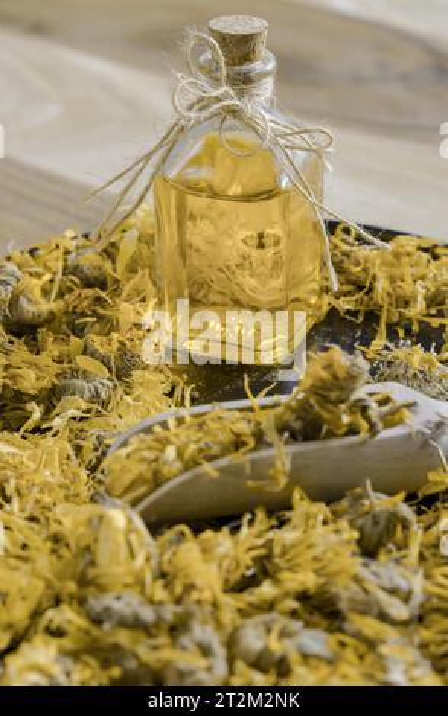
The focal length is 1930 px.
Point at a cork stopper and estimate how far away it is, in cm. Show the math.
Pixel: (240, 37)
Endpoints: (209, 22), (264, 49)
Span in the image = √((264 − 209)² + (49 − 22)²) = 61 px
Actual span ≈ 2.1 cm
Distance from the camera = focal length × actual span ÷ span in the image = 1930 × 2.1 ÷ 61 = 66.4 cm
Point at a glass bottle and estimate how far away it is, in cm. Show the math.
Pixel: (236, 203)
Endpoints: (233, 17), (255, 361)
Span in the image = √((255 − 233)² + (361 − 17)²) = 345 px
Actual span ≈ 12.3 cm
Distance from the camera = focal length × actual span ÷ span in the image = 1930 × 12.3 ÷ 345 = 68.8 cm
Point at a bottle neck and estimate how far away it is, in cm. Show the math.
Pixel: (249, 76)
Endpoints: (200, 63), (275, 84)
Span in the image = √((275 − 200)² + (84 − 63)²) = 78 px
Actual span ≈ 2.7 cm
Distance from the camera = focal length × actual span ÷ span in the image = 1930 × 2.7 ÷ 78 = 66.8 cm
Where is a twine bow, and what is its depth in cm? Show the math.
Pixel: (252, 118)
Endpoints: (176, 118), (386, 246)
Span in the image = √((386 − 176)² + (246 − 118)²) = 246 px
Actual span ≈ 8.5 cm
Distance from the camera = focal length × actual span ÷ span in the image = 1930 × 8.5 ÷ 246 = 66.7 cm
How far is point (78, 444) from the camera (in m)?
0.637
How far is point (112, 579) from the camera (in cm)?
54.7
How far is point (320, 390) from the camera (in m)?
0.584
